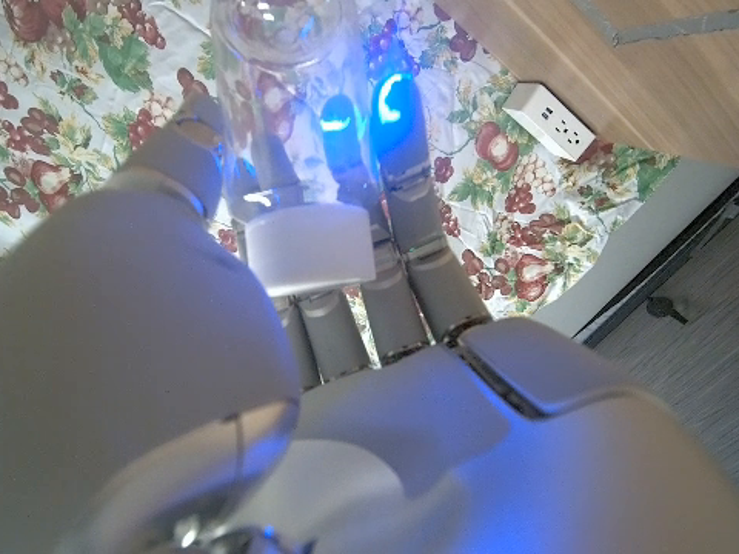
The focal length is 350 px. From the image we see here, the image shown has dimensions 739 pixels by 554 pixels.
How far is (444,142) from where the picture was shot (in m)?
0.639

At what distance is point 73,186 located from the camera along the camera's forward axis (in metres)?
0.573

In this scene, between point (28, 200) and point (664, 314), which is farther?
point (664, 314)

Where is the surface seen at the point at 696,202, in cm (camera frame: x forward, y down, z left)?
(175.8, -31.7, -151.4)

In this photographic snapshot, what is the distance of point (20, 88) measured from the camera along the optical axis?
51.1 cm

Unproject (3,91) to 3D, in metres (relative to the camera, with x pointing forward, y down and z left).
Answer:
(0.510, -0.274, 0.588)

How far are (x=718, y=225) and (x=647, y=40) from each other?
1891 mm

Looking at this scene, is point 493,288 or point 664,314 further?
point 664,314

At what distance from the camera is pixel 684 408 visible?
1431 millimetres

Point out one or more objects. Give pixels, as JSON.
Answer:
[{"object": "bottle", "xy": [274, 62]}, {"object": "white cap", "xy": [307, 251]}]

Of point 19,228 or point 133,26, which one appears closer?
point 133,26

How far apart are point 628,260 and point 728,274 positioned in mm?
366

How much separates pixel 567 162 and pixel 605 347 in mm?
1477

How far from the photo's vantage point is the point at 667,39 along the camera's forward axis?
0.322m

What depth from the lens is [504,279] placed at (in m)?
0.736

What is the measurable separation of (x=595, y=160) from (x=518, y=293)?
257 mm

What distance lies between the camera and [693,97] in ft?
1.212

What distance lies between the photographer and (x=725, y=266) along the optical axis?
1.553m
